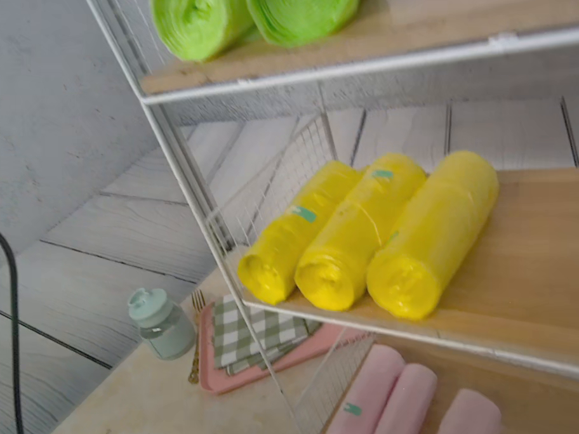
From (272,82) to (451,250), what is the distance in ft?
0.463

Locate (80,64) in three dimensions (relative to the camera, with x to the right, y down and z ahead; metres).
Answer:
(-0.331, -0.218, 0.761)

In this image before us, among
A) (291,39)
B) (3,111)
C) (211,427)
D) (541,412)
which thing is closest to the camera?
(291,39)

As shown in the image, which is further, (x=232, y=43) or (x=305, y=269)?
(x=305, y=269)

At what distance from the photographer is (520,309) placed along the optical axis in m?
0.245

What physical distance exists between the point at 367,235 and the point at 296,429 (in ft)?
1.080

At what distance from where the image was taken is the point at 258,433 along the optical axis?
53.0 cm

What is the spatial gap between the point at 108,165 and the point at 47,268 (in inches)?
7.54

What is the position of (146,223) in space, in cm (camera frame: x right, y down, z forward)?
(-27.1, 1.9, 84.9)

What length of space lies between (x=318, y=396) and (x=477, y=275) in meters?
0.337

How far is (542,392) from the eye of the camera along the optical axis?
0.431m

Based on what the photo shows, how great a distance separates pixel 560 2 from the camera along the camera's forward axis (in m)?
0.145

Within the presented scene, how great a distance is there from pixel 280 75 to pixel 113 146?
651mm

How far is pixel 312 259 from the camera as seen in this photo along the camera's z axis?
292 mm

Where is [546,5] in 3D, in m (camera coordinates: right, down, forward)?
(0.084, -0.063, 0.147)

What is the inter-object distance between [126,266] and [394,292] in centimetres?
66.8

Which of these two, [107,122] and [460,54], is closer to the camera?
[460,54]

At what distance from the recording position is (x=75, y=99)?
756mm

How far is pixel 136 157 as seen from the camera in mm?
834

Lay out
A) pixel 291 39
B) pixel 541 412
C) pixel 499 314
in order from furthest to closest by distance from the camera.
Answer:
pixel 541 412 > pixel 499 314 > pixel 291 39

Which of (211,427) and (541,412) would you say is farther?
(211,427)

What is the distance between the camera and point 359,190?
0.335m

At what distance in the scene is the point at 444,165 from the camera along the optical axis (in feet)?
1.054
